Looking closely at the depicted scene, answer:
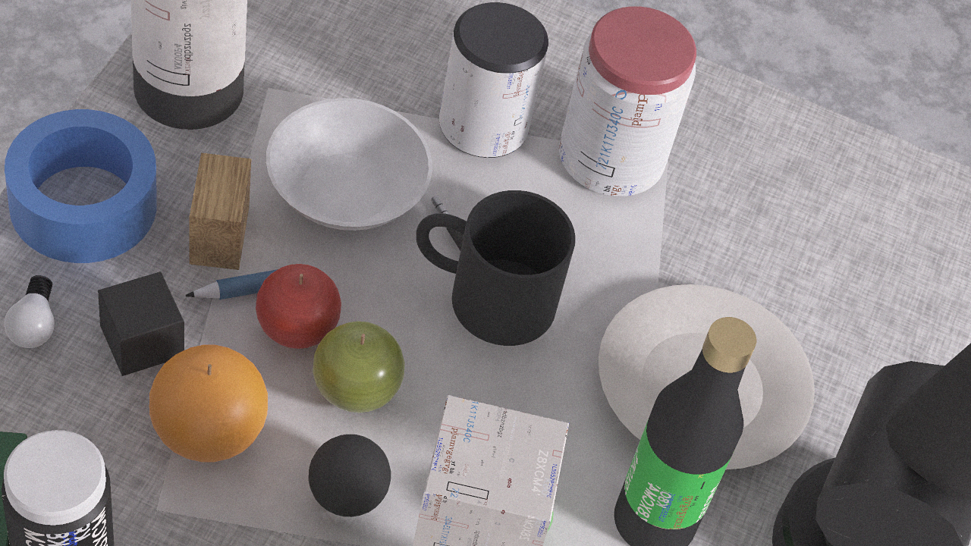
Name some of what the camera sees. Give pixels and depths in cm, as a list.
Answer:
- plate (672, 347): 140.2 cm

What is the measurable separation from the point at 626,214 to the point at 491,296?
18.5cm

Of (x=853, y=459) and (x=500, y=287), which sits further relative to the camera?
(x=500, y=287)

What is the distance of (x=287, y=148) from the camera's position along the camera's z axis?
1445 millimetres

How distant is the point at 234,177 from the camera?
1.372 metres

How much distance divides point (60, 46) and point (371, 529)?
149.2 cm

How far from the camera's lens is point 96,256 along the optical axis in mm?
1379

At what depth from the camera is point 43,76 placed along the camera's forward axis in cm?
255.4

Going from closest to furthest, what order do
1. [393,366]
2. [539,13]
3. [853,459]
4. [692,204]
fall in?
[853,459]
[393,366]
[692,204]
[539,13]

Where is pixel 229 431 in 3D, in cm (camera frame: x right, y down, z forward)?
(-17.3, 10.7, 124.8)

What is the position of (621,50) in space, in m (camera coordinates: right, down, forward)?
(0.103, -0.168, 1.394)

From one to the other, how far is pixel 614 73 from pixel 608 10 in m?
1.418

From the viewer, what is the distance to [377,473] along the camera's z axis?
1.252 m

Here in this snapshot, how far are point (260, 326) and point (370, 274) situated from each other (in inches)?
3.83

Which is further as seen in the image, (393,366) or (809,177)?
(809,177)

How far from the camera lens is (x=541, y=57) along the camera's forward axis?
1.420 m

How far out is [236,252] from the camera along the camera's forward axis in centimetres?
137.8

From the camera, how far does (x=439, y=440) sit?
107.4 centimetres
